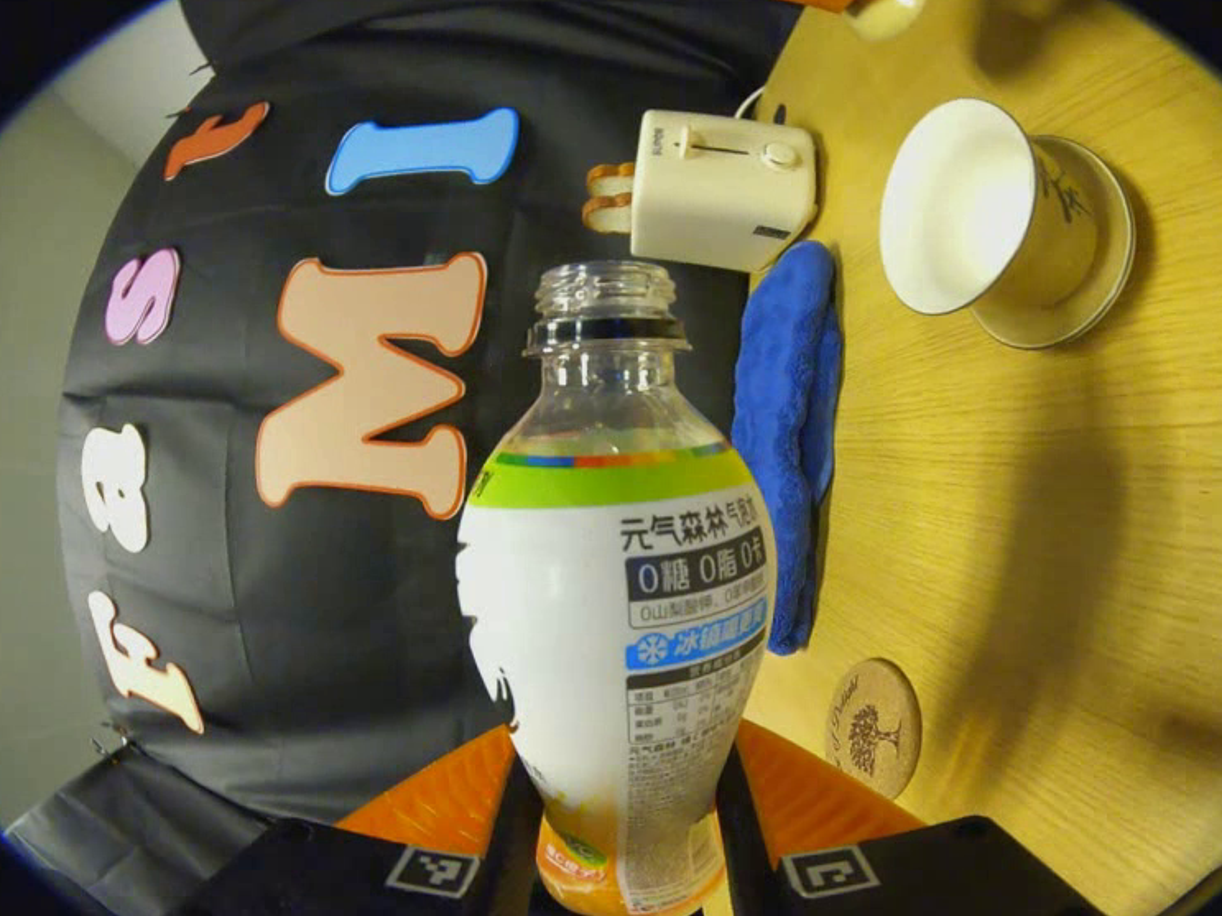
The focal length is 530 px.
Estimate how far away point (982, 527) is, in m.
0.172
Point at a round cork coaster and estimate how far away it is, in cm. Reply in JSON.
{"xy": [870, 732], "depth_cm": 21.9}
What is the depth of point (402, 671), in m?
0.600
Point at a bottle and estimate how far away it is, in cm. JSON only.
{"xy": [614, 532], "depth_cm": 7.2}
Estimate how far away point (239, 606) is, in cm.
55.5
